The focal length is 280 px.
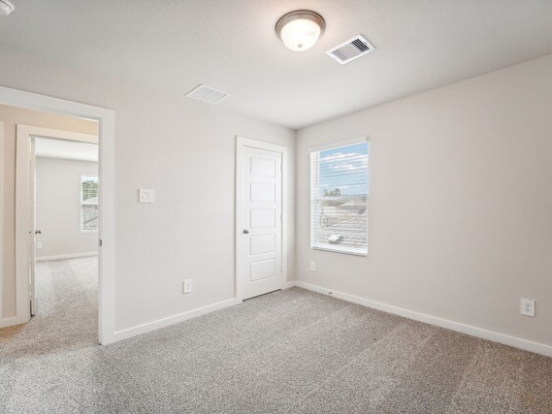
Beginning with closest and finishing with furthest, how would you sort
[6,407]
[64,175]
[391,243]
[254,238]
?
[6,407]
[391,243]
[254,238]
[64,175]

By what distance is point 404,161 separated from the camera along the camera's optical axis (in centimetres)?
303

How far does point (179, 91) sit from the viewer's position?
2.83 metres

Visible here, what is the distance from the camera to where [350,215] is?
11.7 ft

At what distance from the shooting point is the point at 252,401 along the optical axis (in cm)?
171

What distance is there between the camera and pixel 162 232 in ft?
9.28

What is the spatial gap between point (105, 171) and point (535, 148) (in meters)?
3.63

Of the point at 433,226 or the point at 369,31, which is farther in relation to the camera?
the point at 433,226

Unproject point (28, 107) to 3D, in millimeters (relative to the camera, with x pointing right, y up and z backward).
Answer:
(-1935, 781, -2154)

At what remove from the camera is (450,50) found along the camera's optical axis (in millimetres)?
2101

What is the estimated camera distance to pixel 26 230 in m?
2.92

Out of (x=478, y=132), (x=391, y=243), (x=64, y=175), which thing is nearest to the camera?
(x=478, y=132)

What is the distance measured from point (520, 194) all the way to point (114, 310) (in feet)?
12.0

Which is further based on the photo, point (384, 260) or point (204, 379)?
point (384, 260)

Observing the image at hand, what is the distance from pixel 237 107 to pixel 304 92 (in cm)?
86

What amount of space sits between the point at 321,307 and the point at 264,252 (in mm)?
1046

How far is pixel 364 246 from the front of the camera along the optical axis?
3432 millimetres

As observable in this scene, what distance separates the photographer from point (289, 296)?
374cm

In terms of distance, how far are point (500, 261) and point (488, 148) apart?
3.28 ft

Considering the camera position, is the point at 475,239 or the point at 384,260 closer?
the point at 475,239

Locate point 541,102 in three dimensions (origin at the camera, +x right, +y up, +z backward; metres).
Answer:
(2.13, 0.84, -2.23)

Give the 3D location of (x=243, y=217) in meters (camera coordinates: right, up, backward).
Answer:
(-0.43, -0.14, -3.56)

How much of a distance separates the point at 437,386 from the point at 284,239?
8.26 ft
